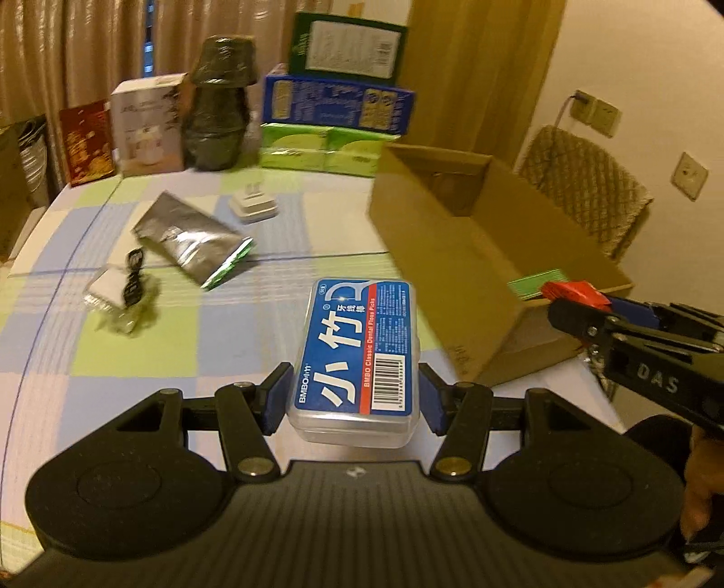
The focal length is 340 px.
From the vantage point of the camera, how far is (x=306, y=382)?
0.436ft

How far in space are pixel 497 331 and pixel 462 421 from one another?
20.7 centimetres

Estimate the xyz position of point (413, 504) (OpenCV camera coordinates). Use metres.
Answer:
(0.010, 0.037, 0.049)

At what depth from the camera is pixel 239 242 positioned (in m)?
0.39

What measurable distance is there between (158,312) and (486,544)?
376mm

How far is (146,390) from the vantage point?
259 millimetres

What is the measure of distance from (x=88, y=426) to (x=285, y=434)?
7.42 inches

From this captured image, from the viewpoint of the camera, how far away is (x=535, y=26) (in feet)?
2.11

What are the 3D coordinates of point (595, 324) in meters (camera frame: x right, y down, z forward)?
(0.134, 0.020, 0.154)

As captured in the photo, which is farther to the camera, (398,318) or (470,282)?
(470,282)

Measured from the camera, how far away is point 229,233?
38.8 cm

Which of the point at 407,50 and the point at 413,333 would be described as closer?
the point at 413,333

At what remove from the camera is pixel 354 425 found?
12.4 cm

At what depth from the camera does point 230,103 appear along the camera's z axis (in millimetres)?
500

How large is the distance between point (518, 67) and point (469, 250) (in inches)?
33.07

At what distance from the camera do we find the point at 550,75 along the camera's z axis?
0.76 meters

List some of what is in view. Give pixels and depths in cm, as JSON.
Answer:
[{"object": "cardboard box", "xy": [452, 235], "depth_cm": 31.1}, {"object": "foil pouch", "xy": [192, 238], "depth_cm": 36.9}, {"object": "table", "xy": [190, 326], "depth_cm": 32.5}]

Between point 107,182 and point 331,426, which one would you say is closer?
point 331,426
